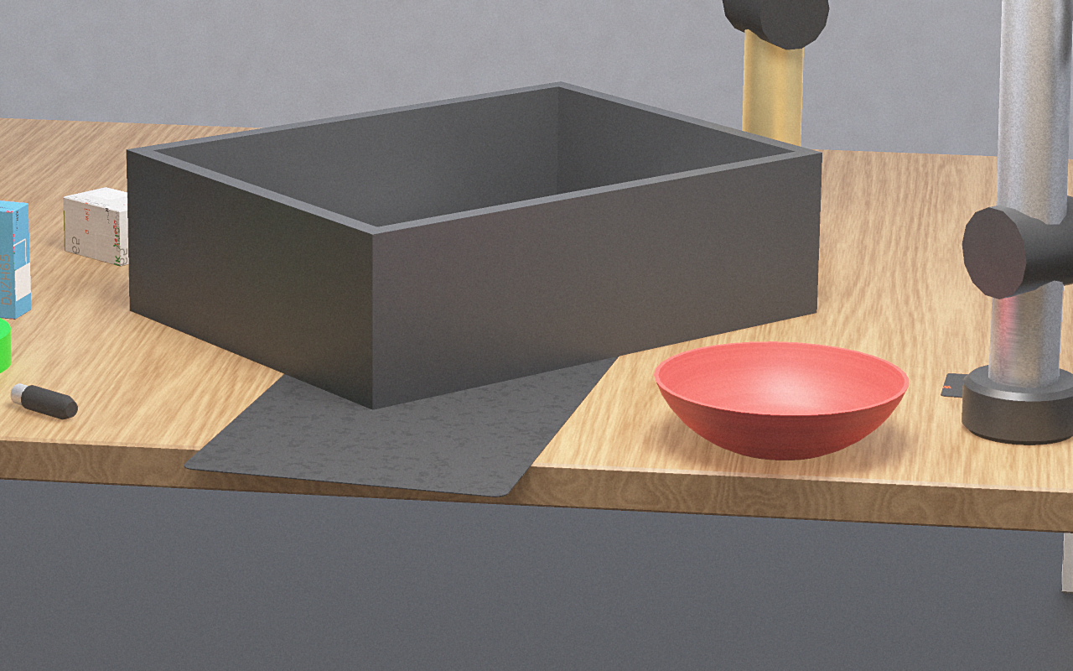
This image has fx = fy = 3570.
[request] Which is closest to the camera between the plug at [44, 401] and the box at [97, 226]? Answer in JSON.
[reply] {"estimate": "plug"}
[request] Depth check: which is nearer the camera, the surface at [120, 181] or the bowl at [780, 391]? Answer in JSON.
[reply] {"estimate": "bowl at [780, 391]"}
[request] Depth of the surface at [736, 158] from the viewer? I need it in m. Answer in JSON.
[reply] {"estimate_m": 2.62}
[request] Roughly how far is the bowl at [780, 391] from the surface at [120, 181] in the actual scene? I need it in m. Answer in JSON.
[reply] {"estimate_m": 0.81}
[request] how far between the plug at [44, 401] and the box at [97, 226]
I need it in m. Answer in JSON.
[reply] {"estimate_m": 0.40}
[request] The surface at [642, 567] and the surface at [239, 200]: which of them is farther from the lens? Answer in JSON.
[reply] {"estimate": "surface at [642, 567]"}
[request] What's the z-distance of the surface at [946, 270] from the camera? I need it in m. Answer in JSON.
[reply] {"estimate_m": 2.72}
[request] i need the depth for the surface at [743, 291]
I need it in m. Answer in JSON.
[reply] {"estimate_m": 2.55}
